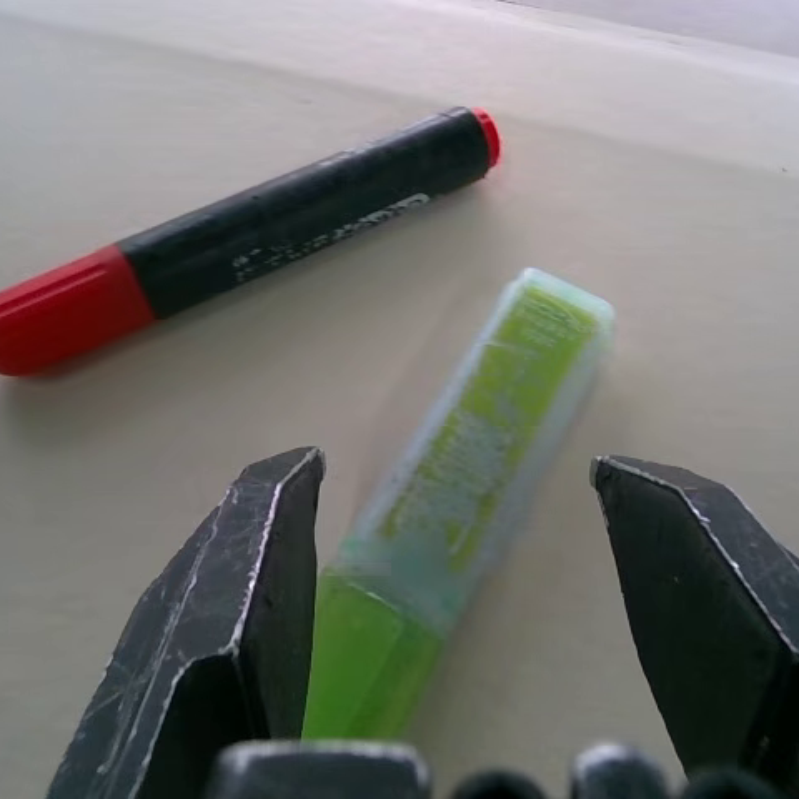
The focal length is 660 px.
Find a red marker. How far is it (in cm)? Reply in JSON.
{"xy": [87, 303], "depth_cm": 13.7}
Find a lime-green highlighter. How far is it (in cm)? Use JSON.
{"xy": [445, 515], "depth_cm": 11.7}
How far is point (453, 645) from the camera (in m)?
0.120
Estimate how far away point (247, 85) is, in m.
0.190
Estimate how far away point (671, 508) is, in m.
0.078
